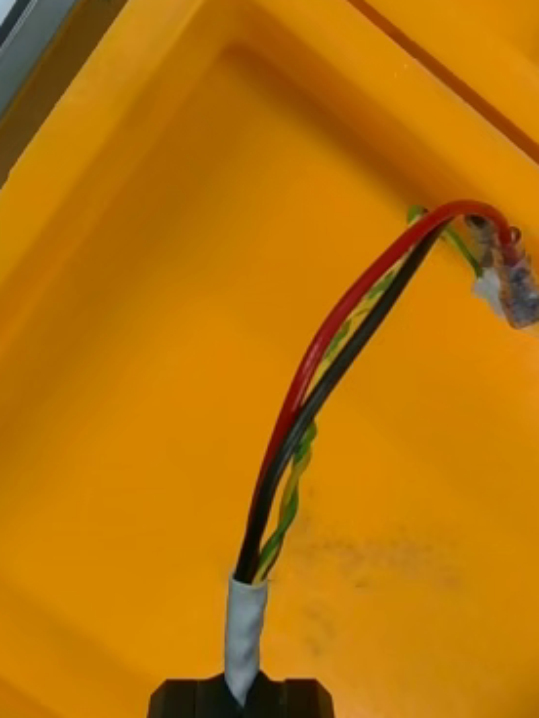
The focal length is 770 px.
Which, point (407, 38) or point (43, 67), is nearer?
point (407, 38)

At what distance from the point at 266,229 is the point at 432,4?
0.102 metres

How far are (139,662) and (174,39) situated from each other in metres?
0.248

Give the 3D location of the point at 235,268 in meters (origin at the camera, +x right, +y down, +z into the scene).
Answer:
(-0.013, -0.033, 0.282)

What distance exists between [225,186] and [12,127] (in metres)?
0.079

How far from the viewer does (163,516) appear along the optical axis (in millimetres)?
308

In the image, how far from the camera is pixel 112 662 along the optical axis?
0.325 meters

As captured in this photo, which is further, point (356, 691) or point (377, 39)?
point (356, 691)

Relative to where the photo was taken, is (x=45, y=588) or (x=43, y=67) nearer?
(x=43, y=67)

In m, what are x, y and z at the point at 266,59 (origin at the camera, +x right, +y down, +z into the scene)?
(-0.001, -0.101, 0.255)

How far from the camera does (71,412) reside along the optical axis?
0.972 feet

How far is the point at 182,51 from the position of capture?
0.214 m

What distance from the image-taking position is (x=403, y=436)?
11.76 inches

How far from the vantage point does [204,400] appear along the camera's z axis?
29.5 cm

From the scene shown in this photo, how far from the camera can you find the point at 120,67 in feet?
0.667

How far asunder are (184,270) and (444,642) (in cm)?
18.5

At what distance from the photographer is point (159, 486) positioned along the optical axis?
0.999ft
